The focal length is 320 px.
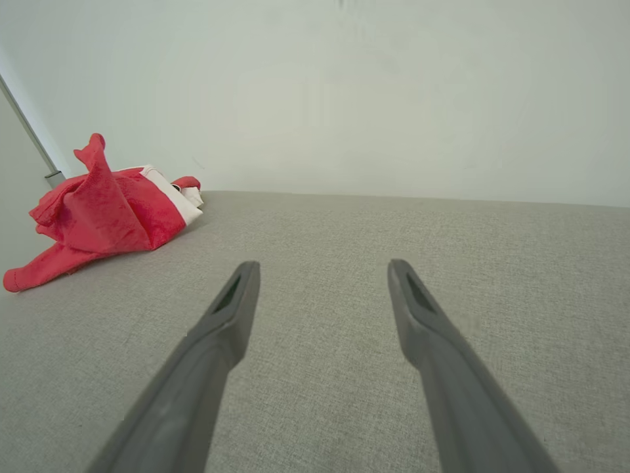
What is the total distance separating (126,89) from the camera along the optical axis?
0.710 metres

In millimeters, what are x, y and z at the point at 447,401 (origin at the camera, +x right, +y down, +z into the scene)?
(27, 34, 64)

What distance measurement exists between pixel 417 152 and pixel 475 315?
344 mm

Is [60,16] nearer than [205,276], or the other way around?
[205,276]

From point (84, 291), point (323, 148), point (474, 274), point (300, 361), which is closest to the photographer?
point (300, 361)

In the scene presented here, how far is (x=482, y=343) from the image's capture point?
20.1cm

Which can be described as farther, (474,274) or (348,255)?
(348,255)

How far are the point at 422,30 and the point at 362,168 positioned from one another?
0.221 m

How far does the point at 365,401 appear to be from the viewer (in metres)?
0.190

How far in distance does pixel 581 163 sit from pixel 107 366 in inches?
23.14

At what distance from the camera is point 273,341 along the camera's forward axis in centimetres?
24.1

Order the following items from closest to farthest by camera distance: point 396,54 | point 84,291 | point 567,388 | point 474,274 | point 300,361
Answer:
point 567,388 → point 300,361 → point 474,274 → point 84,291 → point 396,54

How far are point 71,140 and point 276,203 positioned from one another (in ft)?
2.508

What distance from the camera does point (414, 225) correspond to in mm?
337

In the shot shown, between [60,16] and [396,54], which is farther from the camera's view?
[60,16]

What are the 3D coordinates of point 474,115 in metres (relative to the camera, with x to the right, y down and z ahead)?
(0.227, -0.172, 0.441)

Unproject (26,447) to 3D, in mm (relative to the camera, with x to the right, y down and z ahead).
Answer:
(-208, 152, 230)

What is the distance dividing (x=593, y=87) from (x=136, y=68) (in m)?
0.787

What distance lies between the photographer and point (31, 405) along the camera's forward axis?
0.846 feet

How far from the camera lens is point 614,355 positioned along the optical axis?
17.6 cm

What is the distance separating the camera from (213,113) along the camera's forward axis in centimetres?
63.9

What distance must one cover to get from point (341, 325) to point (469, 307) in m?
0.094

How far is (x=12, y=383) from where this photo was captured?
0.283 m
